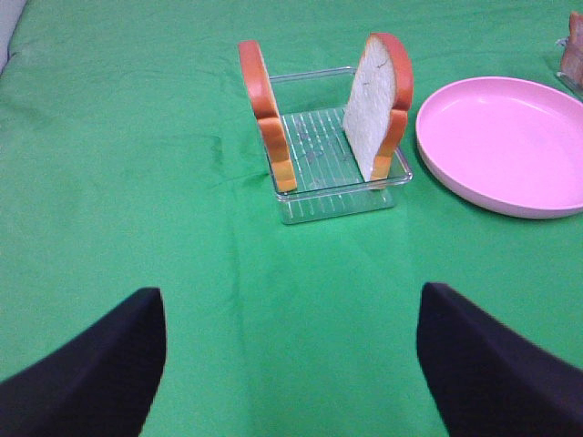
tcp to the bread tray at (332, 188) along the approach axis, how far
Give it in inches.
11.3 inches.

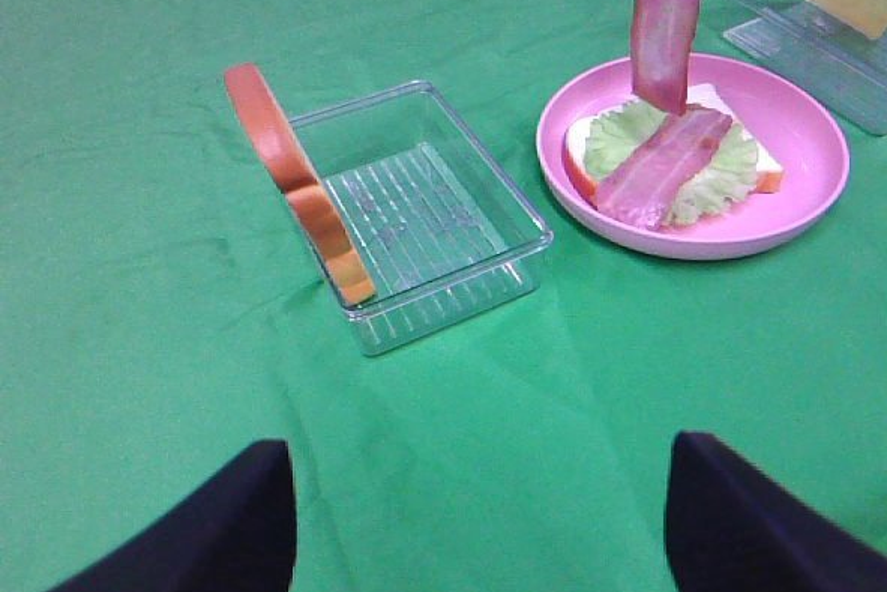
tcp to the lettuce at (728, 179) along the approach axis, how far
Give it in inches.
15.1 inches.

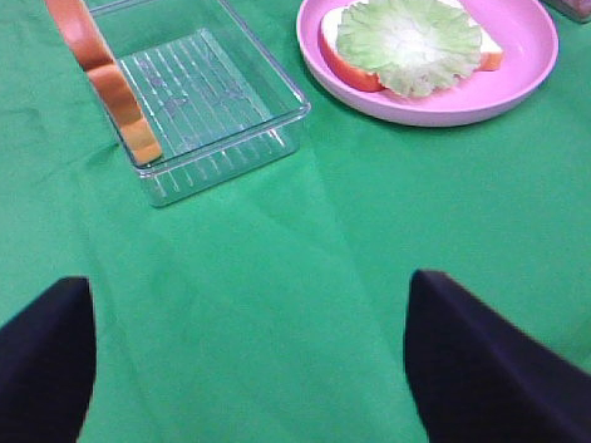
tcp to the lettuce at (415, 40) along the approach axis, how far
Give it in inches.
16.0 inches.

